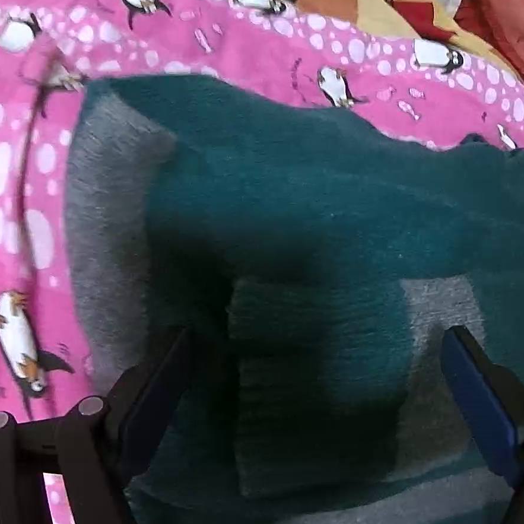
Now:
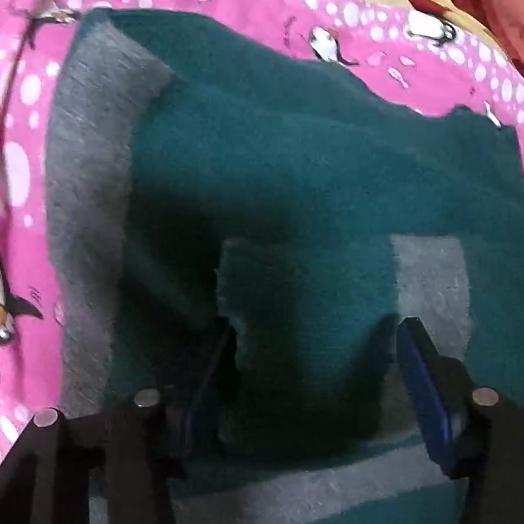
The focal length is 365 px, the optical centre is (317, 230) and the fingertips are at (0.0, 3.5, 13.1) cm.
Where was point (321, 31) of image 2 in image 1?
[329, 70]
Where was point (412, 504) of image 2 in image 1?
out of view
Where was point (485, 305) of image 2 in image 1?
[500, 336]
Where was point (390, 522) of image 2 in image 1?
out of view
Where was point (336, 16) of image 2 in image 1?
[342, 54]
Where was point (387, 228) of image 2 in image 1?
[398, 272]
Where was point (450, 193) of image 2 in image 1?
[463, 231]
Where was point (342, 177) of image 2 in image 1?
[353, 228]
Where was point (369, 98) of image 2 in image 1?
[378, 142]
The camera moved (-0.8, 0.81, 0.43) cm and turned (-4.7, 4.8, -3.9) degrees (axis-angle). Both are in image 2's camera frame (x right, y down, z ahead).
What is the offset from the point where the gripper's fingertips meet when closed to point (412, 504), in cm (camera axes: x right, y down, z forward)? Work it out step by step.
Same point in image 1: out of view, so can't triangulate
Depth by eye ≈ 14.7 cm
Right of the camera ≈ 5.0 cm
Down from the camera ≈ 14.4 cm
Offset = (right, down, depth) - fingertips = (5.0, 14.4, 14.7) - (0.0, 3.5, 13.1) = (5.0, 10.9, 1.6) cm
Is that point where the fingertips would close? no
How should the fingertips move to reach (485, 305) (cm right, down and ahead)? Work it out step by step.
Same point in image 1: (500, 336)
Lens distortion: too large to triangulate
Depth by eye ≈ 13.6 cm
Right of the camera ≈ 6.9 cm
Down from the camera ≈ 3.1 cm
Offset = (right, down, depth) - fingertips = (6.9, 3.1, 13.6) - (0.0, 3.5, 13.1) = (6.9, -0.4, 0.5) cm
Is that point where the fingertips would close? no
